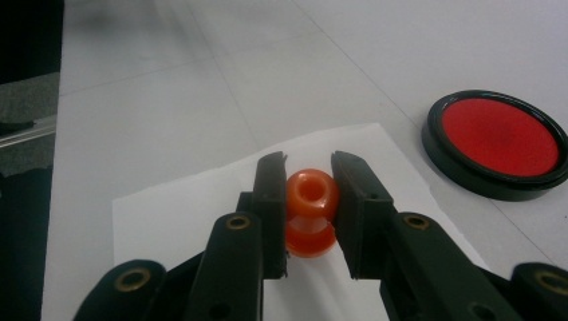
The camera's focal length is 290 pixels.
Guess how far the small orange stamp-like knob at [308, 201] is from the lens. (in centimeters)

Around 7.9 centimeters.

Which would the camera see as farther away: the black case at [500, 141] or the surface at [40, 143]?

It would be the surface at [40, 143].

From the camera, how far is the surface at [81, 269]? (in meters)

Approximately 0.124 meters.

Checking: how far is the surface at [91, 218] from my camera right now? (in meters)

Its depth is about 0.139 meters.

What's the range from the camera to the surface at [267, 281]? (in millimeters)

It's 120 millimeters away.

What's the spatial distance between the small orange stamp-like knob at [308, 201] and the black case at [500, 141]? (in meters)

About 0.128 meters, straight-line.

